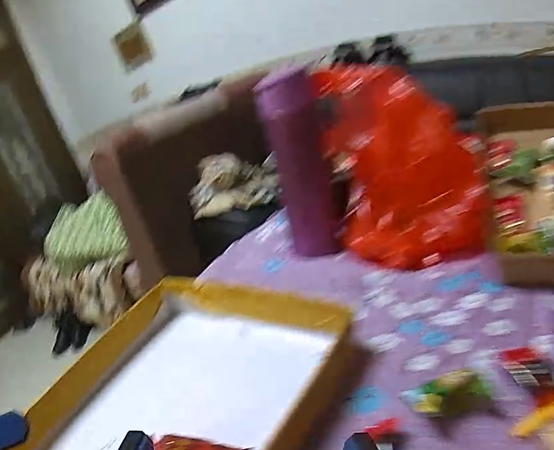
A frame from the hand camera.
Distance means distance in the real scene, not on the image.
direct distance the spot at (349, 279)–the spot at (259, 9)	1.8m.
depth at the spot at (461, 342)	0.3m.
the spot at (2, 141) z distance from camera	2.5m.
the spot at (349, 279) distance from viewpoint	0.4m.
